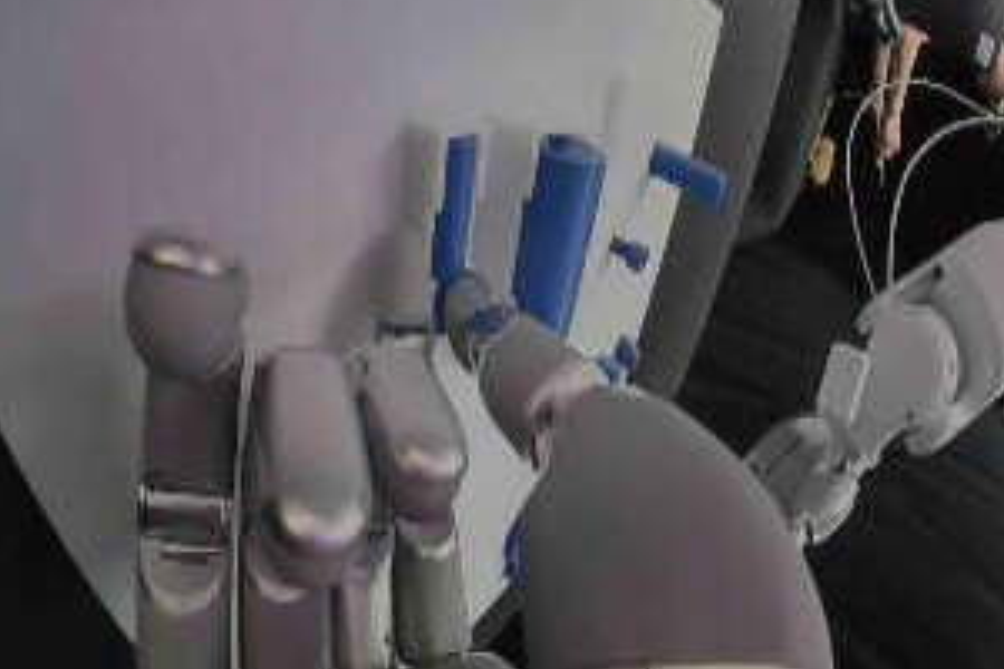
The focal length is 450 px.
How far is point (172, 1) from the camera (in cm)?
6.0
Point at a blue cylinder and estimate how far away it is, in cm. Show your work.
Position in the image: (557, 225)
Edges: (523, 225), (589, 239)
Apparent size = √((589 − 523)² + (239 − 225)²) = 67 px
True size ≈ 2.2 cm
Distance = focal length × true size ÷ apparent size = 450 × 2.2 ÷ 67 = 14.8 cm
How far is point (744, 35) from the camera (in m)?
0.307
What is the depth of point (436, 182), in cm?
13.2
